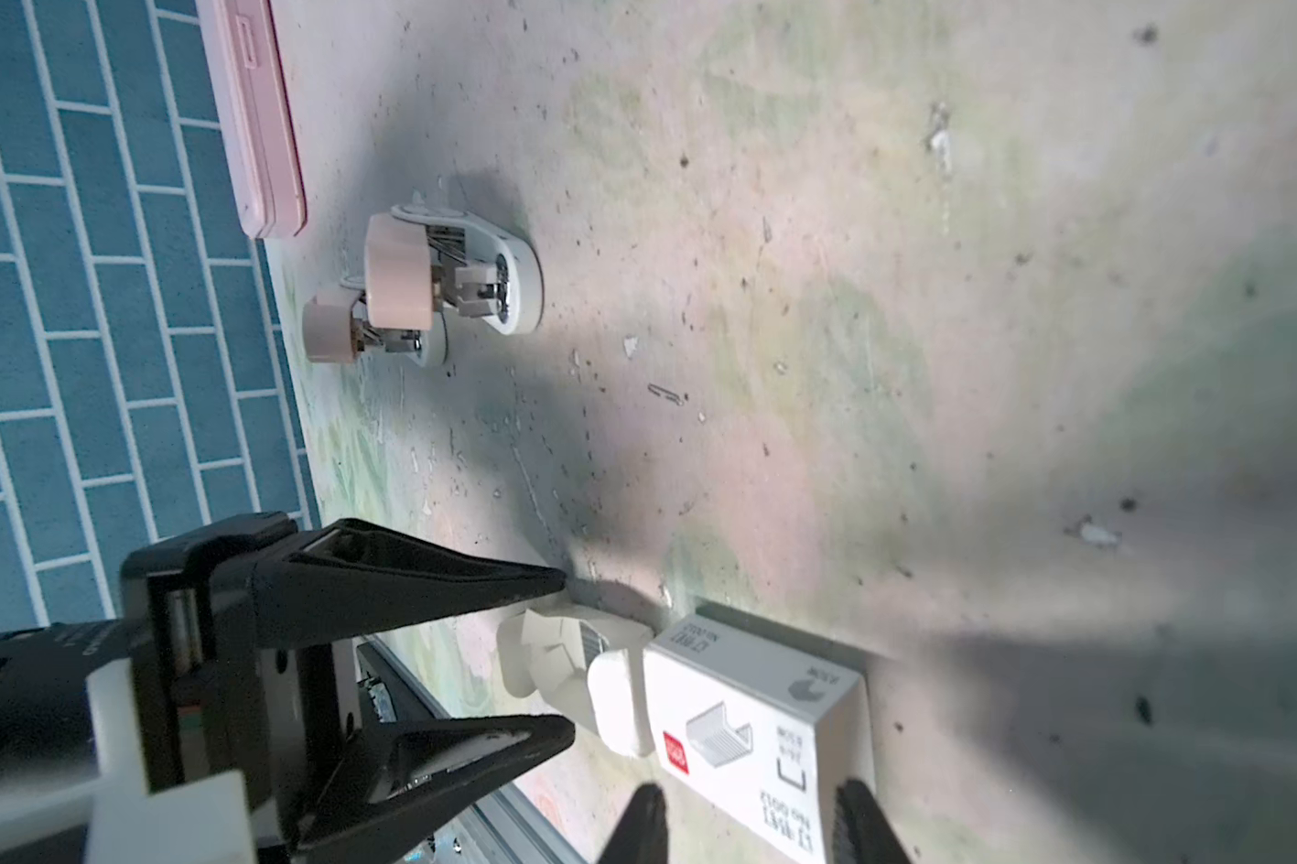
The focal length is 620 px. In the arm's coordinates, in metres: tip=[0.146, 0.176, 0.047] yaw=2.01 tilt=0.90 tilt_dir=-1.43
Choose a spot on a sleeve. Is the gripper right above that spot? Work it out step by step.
Sleeve: at (752, 743)
Where the gripper would land: (844, 741)
Gap right in the picture ~ -0.018 m
Gap up in the picture ~ -0.008 m
Picture right, in the arm's axes = (cos(yaw), sin(yaw)) = (cos(2.01), sin(2.01)) = (-0.425, 0.905)
Picture up, in the arm's axes = (-sin(yaw), cos(yaw)) = (-0.905, -0.425)
Move = gap right * picture right + gap up * picture up = -0.018 * (-0.425, 0.905) + (-0.008) * (-0.905, -0.425) = (0.015, -0.013) m
Goal = tip + move = (0.146, 0.176) + (0.015, -0.013) = (0.161, 0.163) m
Length of the move = sqrt(0.015**2 + (-0.013)**2) = 0.01985 m
Lined up (within 0.02 m)? 0.01985 < 0.02, so yes
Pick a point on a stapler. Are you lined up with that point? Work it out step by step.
Stapler: at (448, 286)
Where the gripper would land: (844, 741)
Gap right in the picture ~ -0.137 m
Gap up in the picture ~ 0.075 m
Picture right, in the arm's axes = (cos(yaw), sin(yaw)) = (cos(2.01), sin(2.01)) = (-0.425, 0.905)
Picture up, in the arm's axes = (-sin(yaw), cos(yaw)) = (-0.905, -0.425)
Move = gap right * picture right + gap up * picture up = -0.137 * (-0.425, 0.905) + 0.075 * (-0.905, -0.425) = (-0.010, -0.156) m
Goal = tip + move = (0.146, 0.176) + (-0.010, -0.156) = (0.136, 0.020) m
Length of the move = sqrt((-0.010)**2 + (-0.156)**2) = 0.156 m
Lined up (within 0.02 m)? 0.156 >= 0.02, so no
